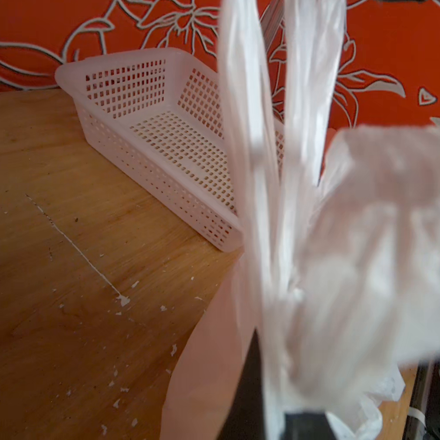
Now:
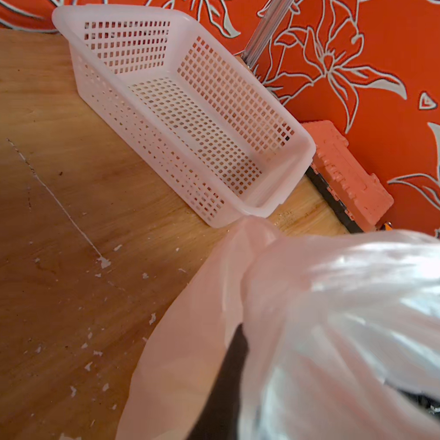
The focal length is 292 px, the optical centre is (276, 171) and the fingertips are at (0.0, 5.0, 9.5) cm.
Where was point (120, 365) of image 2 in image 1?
[146, 399]
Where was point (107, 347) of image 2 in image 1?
[133, 383]
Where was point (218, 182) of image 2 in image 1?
[222, 209]
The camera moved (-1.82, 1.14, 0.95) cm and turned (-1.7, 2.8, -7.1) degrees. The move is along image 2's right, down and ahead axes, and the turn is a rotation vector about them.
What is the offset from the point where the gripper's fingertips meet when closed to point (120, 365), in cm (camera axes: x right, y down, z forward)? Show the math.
Match in image 1: (146, 399)
Lens distortion: small, but non-square pixels can throw off triangulation
Estimated depth ≈ 26.8 cm
Right of the camera ≈ -14.4 cm
Down from the camera ≈ 16.7 cm
Offset = (right, down, depth) − fingertips = (-14.4, 16.7, 26.8) − (0.0, 5.0, 9.5) = (-14.4, 11.7, 17.3) cm
If I closed now, would that point be between the fingertips? no
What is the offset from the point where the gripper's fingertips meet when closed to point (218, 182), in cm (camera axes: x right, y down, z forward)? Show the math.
Match in image 1: (222, 209)
Lens distortion: small, but non-square pixels can throw off triangulation
Estimated depth ≈ 33.7 cm
Right of the camera = (x − centre x) × depth ÷ focal length = (218 − 276) × 33.7 ÷ 292 = -6.7 cm
Down from the camera = (y − centre y) × depth ÷ focal length = (182 − 171) × 33.7 ÷ 292 = 1.3 cm
Offset = (right, down, depth) − fingertips = (-6.7, 1.3, 33.7) − (0.0, 5.0, 9.5) = (-6.7, -3.7, 24.2) cm
If I closed now, would that point be between the fingertips? no
